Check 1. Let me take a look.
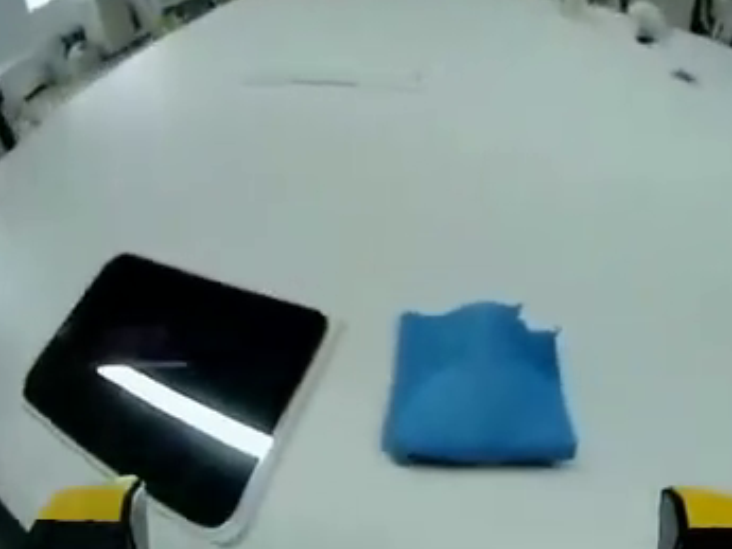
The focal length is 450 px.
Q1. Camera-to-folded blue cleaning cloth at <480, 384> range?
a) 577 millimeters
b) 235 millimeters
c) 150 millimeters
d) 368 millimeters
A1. b

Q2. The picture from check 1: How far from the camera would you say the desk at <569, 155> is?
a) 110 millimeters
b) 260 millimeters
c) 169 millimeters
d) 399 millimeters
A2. d

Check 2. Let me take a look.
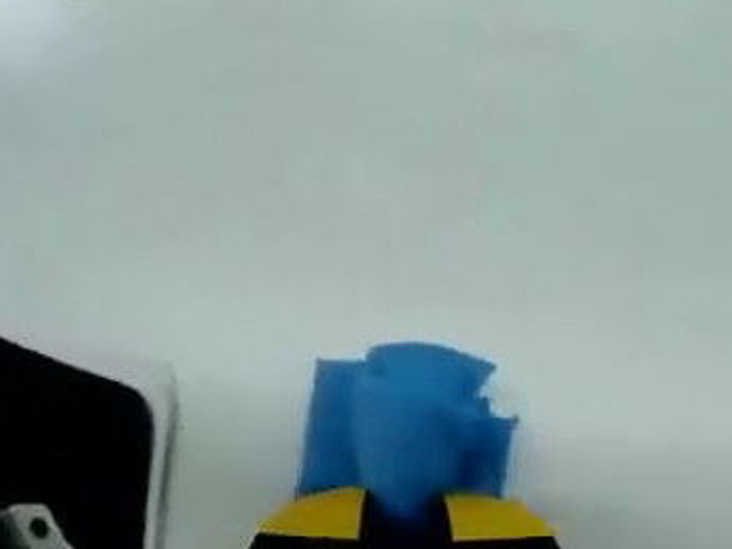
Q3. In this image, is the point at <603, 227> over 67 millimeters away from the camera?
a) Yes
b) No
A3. a

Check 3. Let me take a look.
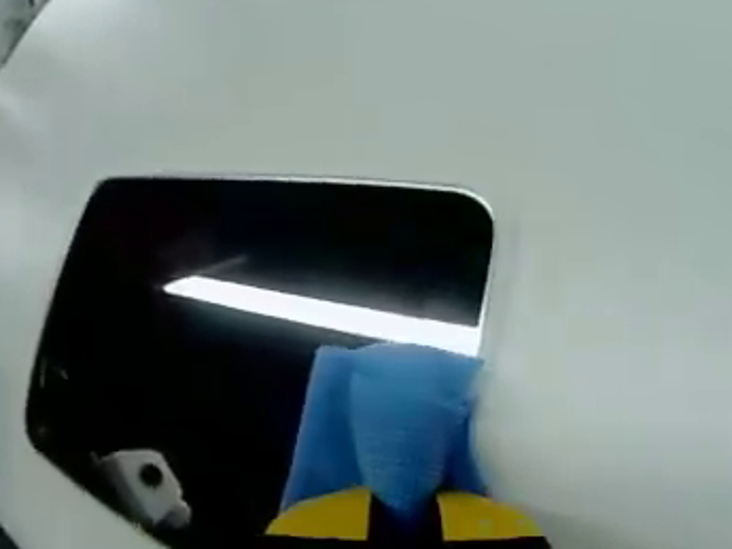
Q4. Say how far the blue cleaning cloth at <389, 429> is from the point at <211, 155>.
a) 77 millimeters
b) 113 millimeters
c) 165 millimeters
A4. c

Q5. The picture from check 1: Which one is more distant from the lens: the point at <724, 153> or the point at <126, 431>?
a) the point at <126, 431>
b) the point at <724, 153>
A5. b

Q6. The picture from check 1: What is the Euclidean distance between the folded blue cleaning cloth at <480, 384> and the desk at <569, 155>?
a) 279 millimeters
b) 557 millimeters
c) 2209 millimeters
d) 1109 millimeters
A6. a

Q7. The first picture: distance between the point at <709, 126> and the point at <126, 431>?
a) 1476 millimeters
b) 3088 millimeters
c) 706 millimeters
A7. c

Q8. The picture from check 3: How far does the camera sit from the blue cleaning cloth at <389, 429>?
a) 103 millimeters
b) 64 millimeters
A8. a

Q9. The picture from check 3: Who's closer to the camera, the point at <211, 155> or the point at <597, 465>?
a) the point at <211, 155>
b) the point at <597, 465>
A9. b

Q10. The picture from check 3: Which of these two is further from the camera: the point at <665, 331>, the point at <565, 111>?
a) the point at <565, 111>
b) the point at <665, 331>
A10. a

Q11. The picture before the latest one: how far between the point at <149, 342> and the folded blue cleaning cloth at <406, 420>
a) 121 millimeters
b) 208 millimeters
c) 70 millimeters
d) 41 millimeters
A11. a

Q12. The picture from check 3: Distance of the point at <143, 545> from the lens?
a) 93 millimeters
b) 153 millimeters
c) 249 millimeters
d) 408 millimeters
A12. b

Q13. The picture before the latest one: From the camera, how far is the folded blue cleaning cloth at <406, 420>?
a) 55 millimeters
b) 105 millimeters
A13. b

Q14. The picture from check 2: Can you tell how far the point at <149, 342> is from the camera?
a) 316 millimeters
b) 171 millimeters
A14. b

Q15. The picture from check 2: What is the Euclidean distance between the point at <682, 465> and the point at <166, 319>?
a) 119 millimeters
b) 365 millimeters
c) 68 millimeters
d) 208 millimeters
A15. d

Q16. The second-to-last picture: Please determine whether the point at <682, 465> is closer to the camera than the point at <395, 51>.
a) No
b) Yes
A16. b

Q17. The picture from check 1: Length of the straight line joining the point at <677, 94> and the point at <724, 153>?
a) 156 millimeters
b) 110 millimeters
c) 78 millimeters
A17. a

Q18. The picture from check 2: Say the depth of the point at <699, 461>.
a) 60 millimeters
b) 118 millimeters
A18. b

